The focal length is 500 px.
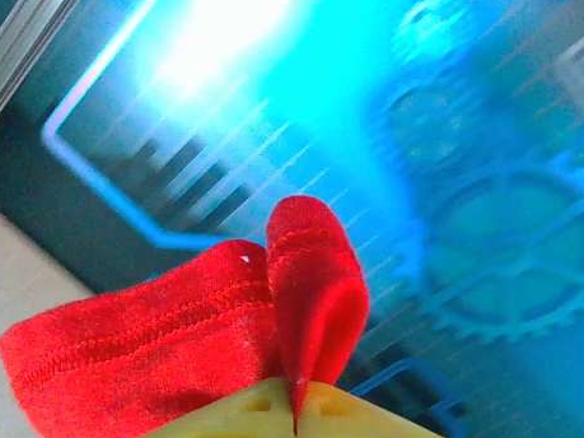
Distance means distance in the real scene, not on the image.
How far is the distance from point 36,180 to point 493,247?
2.054 feet

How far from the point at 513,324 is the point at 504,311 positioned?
2.6 cm

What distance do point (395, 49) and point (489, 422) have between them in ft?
1.904

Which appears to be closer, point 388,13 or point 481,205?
point 388,13

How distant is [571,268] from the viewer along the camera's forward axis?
646 mm

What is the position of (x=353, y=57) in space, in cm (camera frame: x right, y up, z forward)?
(7.0, 18.5, 57.1)

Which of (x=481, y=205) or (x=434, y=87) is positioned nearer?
(x=434, y=87)

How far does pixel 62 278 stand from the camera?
28.16 inches

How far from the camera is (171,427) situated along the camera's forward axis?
7.2 cm

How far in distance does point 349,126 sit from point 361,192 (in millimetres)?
88

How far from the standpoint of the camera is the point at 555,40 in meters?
0.535

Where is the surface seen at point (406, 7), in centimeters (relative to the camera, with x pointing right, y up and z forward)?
(12.5, 23.1, 54.1)

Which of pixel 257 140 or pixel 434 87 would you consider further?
pixel 257 140

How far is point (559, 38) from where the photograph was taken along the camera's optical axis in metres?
0.534

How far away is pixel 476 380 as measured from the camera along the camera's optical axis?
737 mm

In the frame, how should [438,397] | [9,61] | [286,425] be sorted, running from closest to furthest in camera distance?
[286,425]
[9,61]
[438,397]

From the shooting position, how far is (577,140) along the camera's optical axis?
0.578 m

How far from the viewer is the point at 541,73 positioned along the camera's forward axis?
55.2 centimetres

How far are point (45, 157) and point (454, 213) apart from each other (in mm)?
549

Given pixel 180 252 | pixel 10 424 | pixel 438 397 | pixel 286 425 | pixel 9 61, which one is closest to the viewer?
pixel 286 425

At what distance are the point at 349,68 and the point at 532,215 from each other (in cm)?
29.6

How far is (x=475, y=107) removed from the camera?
578mm

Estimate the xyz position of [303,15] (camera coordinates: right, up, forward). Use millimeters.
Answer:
(13, 227, 557)
